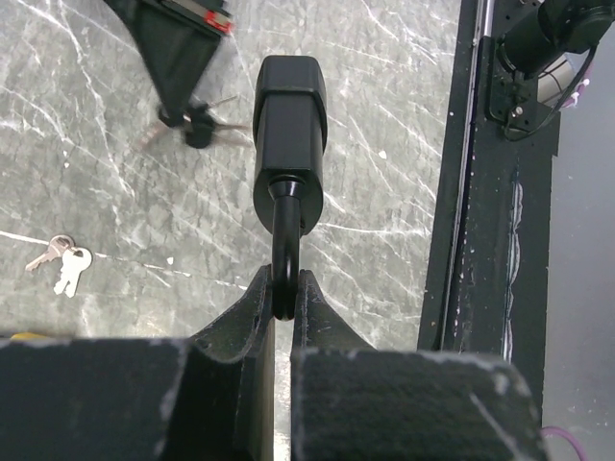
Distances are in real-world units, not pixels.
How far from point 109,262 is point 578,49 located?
0.522m

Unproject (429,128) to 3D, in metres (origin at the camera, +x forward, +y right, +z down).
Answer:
(0.433, 0.142, -0.121)

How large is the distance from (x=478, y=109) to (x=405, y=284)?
0.785ft

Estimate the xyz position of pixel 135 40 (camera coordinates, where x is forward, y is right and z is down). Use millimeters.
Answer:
(271, -124, -140)

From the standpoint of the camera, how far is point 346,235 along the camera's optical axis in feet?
1.254

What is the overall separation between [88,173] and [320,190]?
283 millimetres

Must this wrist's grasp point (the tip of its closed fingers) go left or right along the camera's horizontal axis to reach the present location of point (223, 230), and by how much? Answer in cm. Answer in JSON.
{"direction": "left", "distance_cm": 7.1}

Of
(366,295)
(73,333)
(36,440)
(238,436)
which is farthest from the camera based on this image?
(366,295)

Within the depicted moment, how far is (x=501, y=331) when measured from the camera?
1.339 ft

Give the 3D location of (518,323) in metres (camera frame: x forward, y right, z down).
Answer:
(0.416, 0.236, 0.101)

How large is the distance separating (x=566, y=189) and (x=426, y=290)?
242 millimetres

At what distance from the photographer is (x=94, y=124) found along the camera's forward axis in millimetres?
335

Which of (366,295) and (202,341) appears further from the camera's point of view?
(366,295)

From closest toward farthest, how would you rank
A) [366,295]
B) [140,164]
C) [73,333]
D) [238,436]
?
[238,436]
[73,333]
[140,164]
[366,295]

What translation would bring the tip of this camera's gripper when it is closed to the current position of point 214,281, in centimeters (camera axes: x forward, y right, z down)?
(19.1, -7.7, 2.7)

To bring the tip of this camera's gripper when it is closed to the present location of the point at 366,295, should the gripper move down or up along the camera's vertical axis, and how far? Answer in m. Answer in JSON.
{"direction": "down", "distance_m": 0.045}

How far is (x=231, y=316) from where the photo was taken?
0.095 meters

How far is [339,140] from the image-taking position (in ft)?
1.307

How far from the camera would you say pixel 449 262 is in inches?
16.29

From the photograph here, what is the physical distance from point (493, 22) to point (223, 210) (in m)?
0.426

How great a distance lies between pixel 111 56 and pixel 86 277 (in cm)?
20.7

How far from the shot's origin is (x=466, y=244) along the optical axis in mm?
419

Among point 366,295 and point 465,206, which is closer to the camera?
point 366,295

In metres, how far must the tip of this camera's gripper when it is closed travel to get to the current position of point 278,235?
0.037

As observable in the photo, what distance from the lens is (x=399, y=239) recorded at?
39.8cm

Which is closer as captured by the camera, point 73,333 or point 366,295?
point 73,333

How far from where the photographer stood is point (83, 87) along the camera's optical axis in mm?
338
